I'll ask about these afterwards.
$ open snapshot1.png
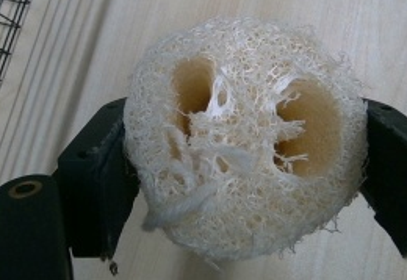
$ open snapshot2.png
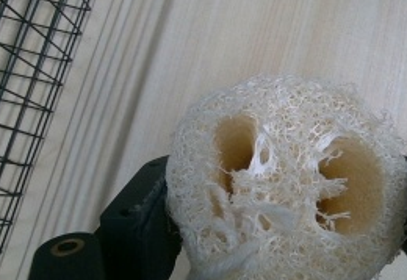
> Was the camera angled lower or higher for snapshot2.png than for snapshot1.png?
higher
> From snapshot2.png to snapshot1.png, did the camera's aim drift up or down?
down
